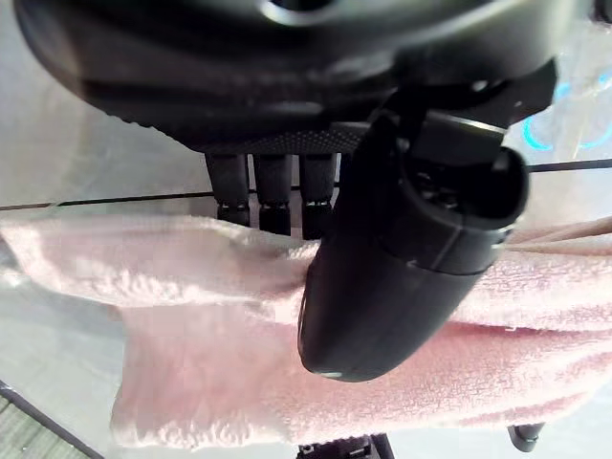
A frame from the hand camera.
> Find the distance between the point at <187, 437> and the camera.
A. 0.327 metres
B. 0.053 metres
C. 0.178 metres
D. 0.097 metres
C
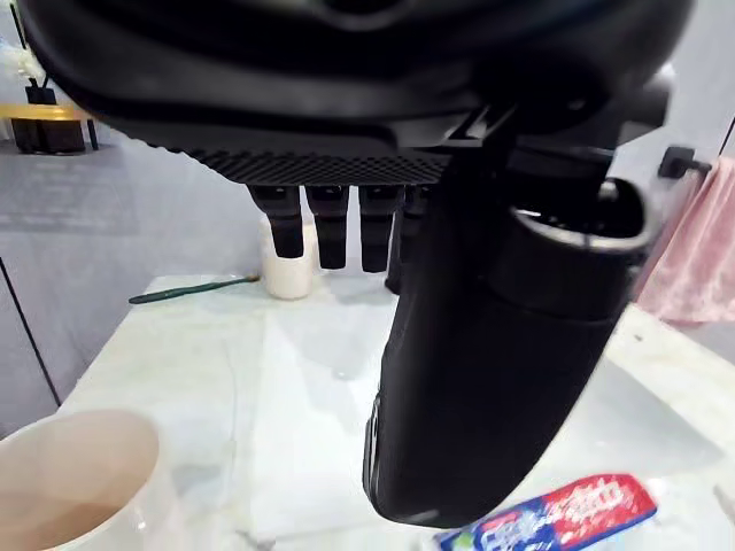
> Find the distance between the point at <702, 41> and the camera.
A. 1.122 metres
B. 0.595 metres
B
